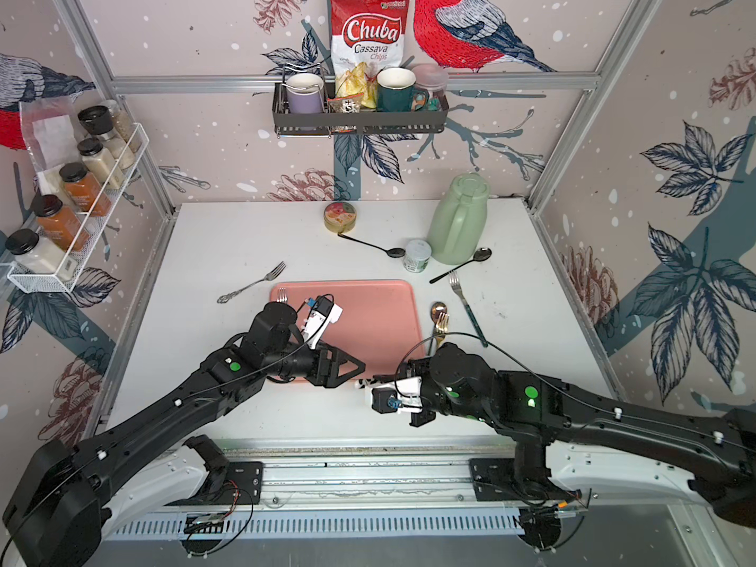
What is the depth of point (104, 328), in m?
0.949
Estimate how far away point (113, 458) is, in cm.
43.5
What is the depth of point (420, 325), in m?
0.963
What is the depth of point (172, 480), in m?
0.567
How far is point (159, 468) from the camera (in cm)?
56.9
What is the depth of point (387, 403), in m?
0.550
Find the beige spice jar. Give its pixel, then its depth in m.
(99, 164), 0.774 m
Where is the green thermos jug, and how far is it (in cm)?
(457, 223), 91.9 cm
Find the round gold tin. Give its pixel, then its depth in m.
(339, 218), 1.156 m
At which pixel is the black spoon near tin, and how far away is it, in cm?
(393, 252), 111.4 cm
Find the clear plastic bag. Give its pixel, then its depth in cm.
(53, 147), 72.0 cm
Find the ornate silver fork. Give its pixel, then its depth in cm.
(267, 278), 106.2 cm
